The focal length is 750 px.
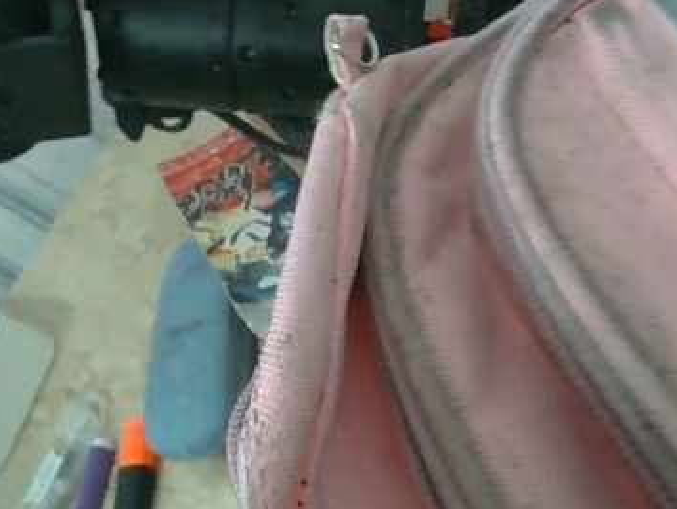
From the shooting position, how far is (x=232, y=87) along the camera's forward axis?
23.7 centimetres

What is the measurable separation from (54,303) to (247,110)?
0.48 meters

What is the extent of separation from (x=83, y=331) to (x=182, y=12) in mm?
431

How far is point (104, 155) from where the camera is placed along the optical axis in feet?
2.44

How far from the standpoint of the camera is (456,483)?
15.2 centimetres

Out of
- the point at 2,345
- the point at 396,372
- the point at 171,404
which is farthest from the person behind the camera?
the point at 2,345

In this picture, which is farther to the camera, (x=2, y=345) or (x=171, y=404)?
(x=2, y=345)

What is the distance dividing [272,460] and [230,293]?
0.31 metres

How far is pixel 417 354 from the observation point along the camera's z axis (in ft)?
0.53

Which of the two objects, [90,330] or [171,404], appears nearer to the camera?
[171,404]

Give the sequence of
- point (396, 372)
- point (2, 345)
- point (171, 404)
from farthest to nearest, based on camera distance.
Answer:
point (2, 345), point (171, 404), point (396, 372)

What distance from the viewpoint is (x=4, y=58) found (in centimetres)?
20.9

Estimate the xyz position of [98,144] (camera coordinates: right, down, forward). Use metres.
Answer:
(-0.258, -0.118, 0.788)

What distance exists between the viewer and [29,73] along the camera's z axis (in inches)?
8.41

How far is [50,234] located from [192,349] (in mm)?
381

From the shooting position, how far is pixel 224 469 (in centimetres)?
41.4

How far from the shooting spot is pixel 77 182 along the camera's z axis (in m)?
0.79

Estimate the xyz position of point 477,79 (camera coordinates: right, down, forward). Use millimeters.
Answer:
(37, -47, 209)

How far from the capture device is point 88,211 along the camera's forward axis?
71.1 cm

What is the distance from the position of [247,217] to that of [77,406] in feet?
0.69

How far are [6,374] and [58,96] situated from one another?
0.43 meters

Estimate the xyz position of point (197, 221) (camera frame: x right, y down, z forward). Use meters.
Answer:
(-0.090, -0.021, 0.470)
